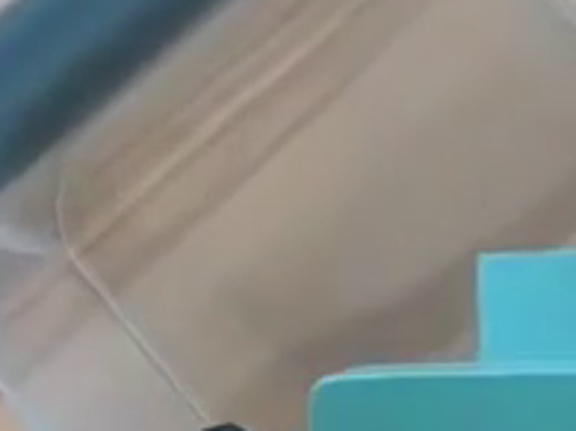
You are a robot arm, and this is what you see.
The depth of the point at 98,95 is 23.3cm.
From the lens, the point at 465,92 is about 21.4cm away.
A straight line from the point at 98,95 to the point at 214,338 would be 6.1cm long.
The point at 302,379 lies at roughly 21.1cm from the camera.
The estimated depth of the point at 420,137 from the camera is 21.4cm.
Seen from the camera, the point at 264,287 lies at a depth of 21.7cm.
The z-distance from the camera to the point at 335,169 is 21.8cm.
